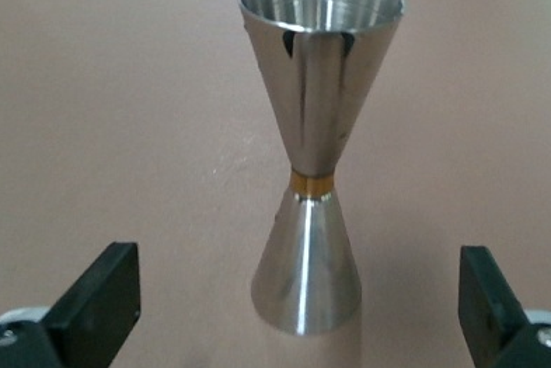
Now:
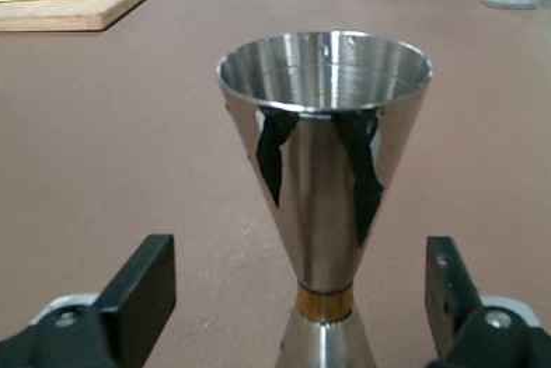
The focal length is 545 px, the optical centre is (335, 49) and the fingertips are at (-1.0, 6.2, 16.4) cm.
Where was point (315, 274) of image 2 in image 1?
[305, 161]
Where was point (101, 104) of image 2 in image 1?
[120, 27]
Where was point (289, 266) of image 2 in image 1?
[285, 159]
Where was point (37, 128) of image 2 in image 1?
[62, 44]
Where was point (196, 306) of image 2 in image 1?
[206, 195]
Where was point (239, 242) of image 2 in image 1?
[242, 149]
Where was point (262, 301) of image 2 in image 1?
[260, 194]
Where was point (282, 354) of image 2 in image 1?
[276, 224]
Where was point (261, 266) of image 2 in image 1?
[260, 168]
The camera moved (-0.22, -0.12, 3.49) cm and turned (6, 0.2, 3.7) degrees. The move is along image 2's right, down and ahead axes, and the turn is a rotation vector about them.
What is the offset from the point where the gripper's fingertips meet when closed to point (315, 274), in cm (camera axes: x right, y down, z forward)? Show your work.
Match in image 1: (305, 161)
Lens distortion: small
With the camera's turn undone = (305, 161) rotated by (-6, -0.2, -3.7) degrees = (312, 224)
Parallax in y = 224 − 274 = -50 px
Pixels from centre = 224 − 49 = 175 px
Depth = (focal length × move down − pixels from centre × move ahead) / parallax = (545 × (-0.12) − 175 × 3.49) / (-50) = (-65.4 − 610.75) / (-50) = -676.15 / (-50) = 13.5 cm
Right of the camera = (x − centre x) × depth / focal length = (315 − 335) × 13.5 / 545 = -0.5 cm
Down from the camera = (y − centre y) × depth / focal length = (274 − 49) × 13.5 / 545 = 5.6 cm
From the fingertips = (right, down, depth) − fingertips = (-0.5, 5.6, 13.5) − (-1.0, 6.2, 16.4) = (0.5, -0.6, -2.9) cm
If I closed now, would that point be between the fingertips? maybe
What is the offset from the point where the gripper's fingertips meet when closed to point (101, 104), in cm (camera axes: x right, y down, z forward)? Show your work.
Match in image 1: (120, 27)
Lens distortion: small
With the camera's turn undone = (120, 27) rotated by (-6, -0.2, -3.7) degrees = (118, 98)
Parallax in x = 118 − 101 = 17 px
Pixels from centre = 118 − 335 = -217 px
Depth = (focal length × move right − pixels from centre × move ahead) / parallax = (545 × (-0.22) − (-217) × 3.49) / 17 = (-119.9 − (-757.33)) / 17 = 637.43 / 17 = 37.5 cm
Right of the camera = (x − centre x) × depth / focal length = (101 − 335) × 37.5 / 545 = -16.1 cm
Down from the camera = (y − centre y) × depth / focal length = (104 − 49) × 37.5 / 545 = 3.8 cm
From the fingertips = (right, down, depth) − fingertips = (-16.1, 3.8, 37.5) − (-1.0, 6.2, 16.4) = (-15.1, -2.4, 21.1) cm
If I closed now, would that point be between the fingertips? no
